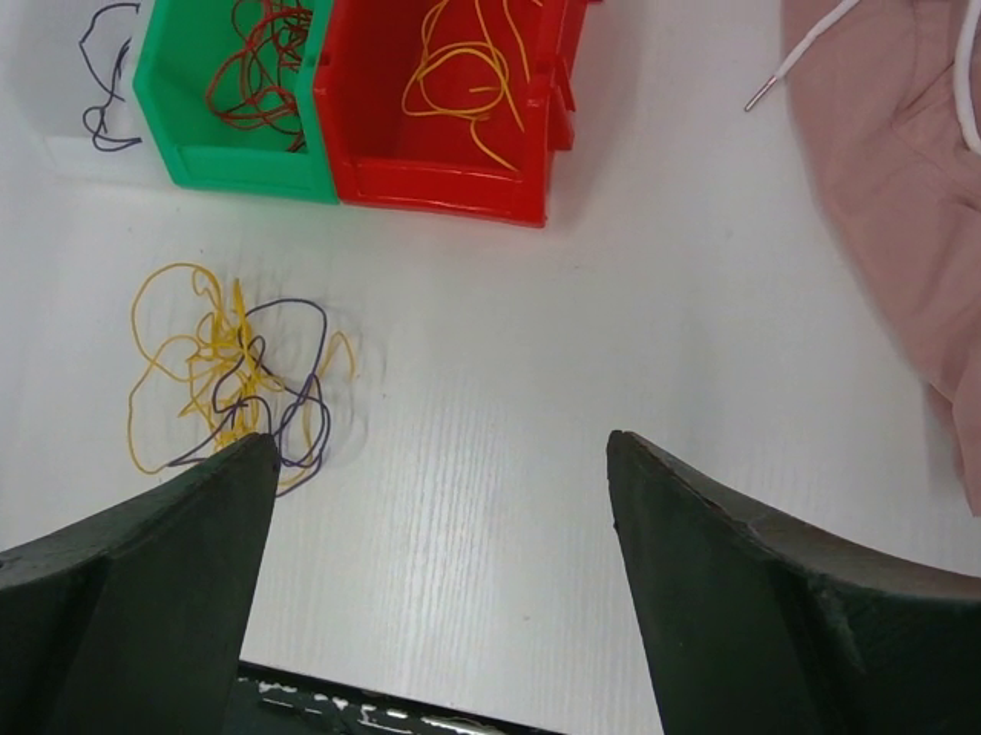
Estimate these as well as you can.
Operator: What is the current distance between the fingertips and the pink cloth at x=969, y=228?
Robot: 26.2 centimeters.
